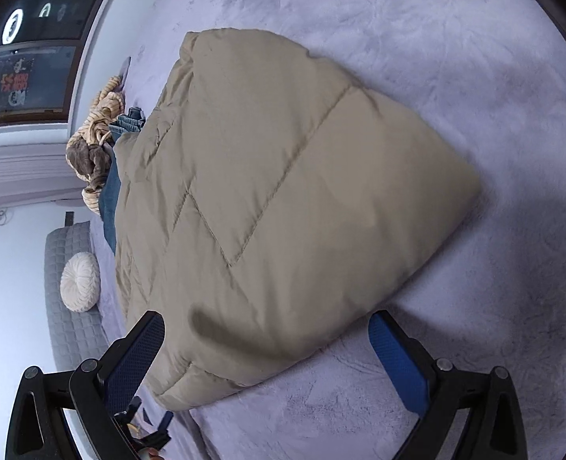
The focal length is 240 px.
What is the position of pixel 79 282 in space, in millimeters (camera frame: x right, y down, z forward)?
(-1138, 282, 986)

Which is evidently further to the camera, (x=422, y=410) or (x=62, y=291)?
(x=62, y=291)

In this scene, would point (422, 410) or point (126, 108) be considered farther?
point (126, 108)

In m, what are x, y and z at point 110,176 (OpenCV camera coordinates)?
(-0.499, -0.166, 0.570)

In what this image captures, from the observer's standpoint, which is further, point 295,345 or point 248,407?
point 248,407

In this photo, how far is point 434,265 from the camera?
0.09 m

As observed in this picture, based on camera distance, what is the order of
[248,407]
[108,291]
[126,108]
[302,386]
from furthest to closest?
[108,291], [126,108], [248,407], [302,386]

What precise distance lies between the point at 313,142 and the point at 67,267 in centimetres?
166.9

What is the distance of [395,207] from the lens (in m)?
0.08

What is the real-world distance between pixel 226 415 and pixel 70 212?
7.770 ft

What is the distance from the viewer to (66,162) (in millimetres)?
1290

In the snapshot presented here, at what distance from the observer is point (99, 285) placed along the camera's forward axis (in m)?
1.04

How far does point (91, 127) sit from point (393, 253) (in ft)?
3.15

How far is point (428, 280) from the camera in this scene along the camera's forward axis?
0.10 metres

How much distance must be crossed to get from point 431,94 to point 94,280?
58.74 inches

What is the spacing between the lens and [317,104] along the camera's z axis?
0.305 feet

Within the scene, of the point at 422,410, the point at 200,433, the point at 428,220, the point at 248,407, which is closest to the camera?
the point at 422,410

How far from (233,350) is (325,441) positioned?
10.5 cm

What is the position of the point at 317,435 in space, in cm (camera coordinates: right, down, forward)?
(2.9, 14.9, 12.9)

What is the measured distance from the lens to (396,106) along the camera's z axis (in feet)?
0.25

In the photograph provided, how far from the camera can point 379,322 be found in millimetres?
96

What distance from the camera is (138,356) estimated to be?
0.07m
